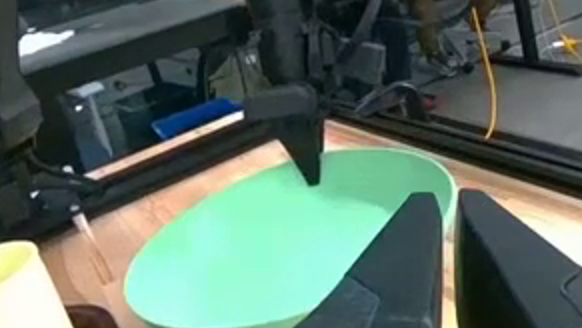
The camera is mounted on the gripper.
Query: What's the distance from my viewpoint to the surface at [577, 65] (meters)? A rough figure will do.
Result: 3.04 m
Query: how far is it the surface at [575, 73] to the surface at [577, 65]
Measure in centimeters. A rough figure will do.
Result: 4 cm
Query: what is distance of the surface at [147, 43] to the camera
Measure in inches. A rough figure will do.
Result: 44 in
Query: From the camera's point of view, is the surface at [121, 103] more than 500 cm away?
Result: no
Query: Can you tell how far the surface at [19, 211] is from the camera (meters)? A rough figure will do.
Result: 0.73 m
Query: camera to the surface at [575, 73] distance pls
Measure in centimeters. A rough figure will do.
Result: 304 cm
